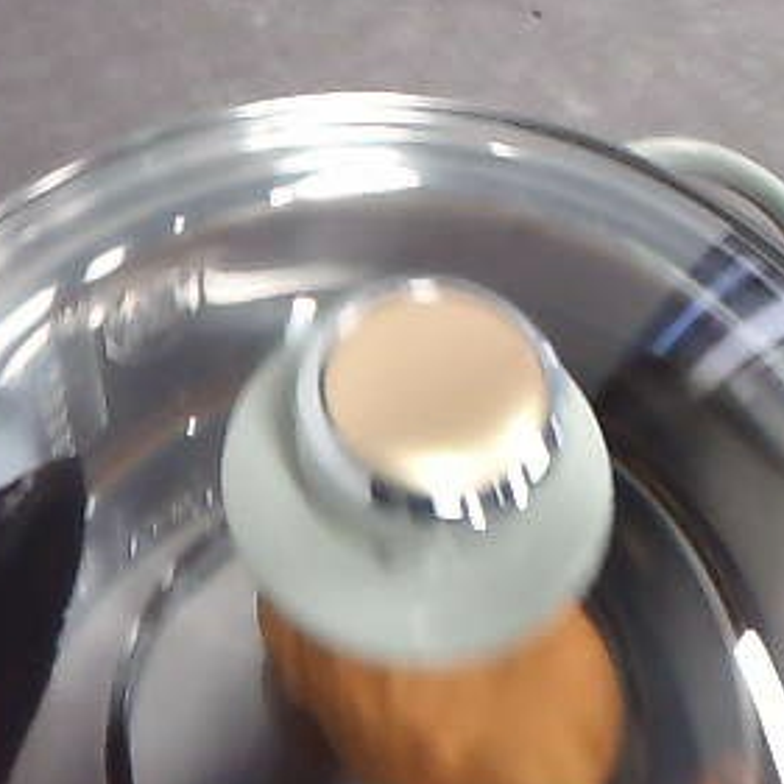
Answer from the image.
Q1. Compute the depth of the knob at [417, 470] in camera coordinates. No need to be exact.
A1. about 21 centimeters

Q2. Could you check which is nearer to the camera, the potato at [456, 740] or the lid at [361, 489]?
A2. the lid

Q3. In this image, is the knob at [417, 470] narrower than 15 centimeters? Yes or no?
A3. yes

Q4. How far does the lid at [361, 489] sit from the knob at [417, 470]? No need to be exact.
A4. about 1 centimeter

